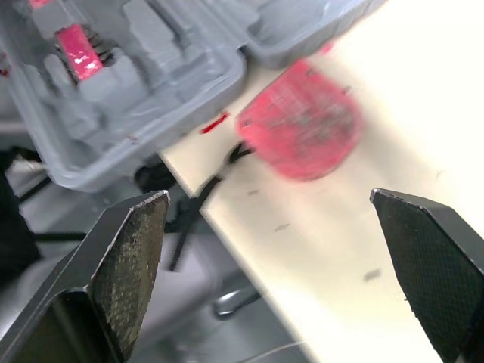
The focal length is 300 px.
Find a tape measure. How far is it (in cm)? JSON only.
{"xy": [302, 125], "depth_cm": 15.5}
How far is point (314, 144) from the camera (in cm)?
15.1
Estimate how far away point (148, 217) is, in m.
0.081
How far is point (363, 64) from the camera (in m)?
0.185
